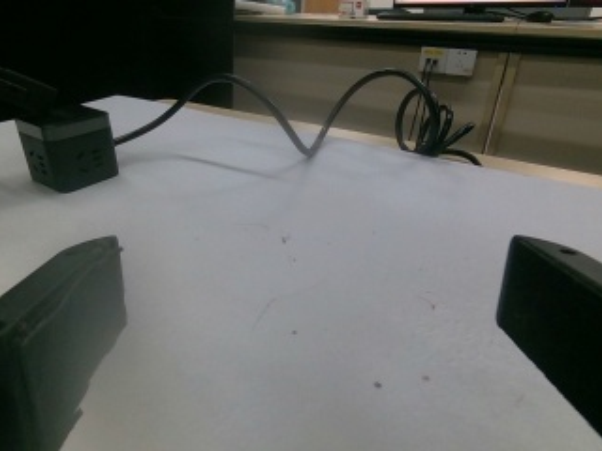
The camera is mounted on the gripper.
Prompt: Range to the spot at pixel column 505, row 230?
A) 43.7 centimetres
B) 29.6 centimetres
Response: B)

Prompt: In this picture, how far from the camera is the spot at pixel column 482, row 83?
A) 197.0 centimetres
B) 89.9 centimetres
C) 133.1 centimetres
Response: C)

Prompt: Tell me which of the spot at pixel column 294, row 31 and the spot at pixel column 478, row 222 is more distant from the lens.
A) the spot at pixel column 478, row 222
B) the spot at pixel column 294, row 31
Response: B)

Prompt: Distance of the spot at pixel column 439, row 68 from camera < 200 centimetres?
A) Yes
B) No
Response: A)

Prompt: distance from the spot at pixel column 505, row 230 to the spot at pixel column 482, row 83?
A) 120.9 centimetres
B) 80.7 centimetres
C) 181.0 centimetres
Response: A)

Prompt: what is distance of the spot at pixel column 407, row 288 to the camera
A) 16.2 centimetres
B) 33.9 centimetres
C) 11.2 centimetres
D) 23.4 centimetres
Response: D)

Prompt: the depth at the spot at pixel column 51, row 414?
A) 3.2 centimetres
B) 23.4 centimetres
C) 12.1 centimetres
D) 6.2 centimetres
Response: D)

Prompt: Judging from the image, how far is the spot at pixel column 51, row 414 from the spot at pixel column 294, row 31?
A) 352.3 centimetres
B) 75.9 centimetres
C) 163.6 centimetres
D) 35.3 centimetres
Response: C)

